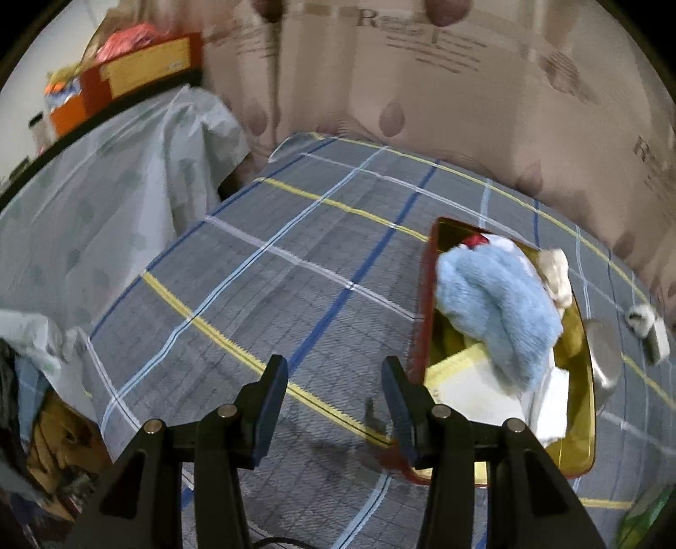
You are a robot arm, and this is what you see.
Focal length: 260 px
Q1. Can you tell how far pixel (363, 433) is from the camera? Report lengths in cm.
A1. 16.3 cm, roughly.

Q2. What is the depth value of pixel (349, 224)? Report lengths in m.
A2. 0.300 m, roughly.

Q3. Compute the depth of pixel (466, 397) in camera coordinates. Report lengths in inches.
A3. It's 5.6 in away.

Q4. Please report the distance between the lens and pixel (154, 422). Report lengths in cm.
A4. Roughly 6.3 cm.

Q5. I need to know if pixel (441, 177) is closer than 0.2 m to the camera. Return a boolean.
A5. False

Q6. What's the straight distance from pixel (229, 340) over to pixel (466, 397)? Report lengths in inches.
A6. ~7.3 in

